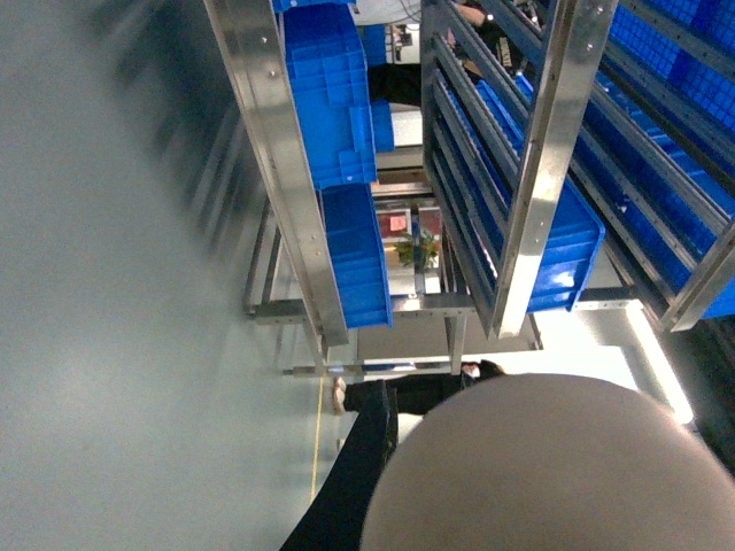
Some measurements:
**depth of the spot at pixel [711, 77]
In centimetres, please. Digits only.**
117.1

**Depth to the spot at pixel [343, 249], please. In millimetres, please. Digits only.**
1283

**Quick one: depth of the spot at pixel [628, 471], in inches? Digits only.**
3.1

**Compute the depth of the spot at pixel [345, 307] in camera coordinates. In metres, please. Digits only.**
1.397

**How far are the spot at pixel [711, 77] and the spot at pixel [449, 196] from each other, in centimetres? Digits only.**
89.0

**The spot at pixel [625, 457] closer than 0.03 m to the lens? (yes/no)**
no

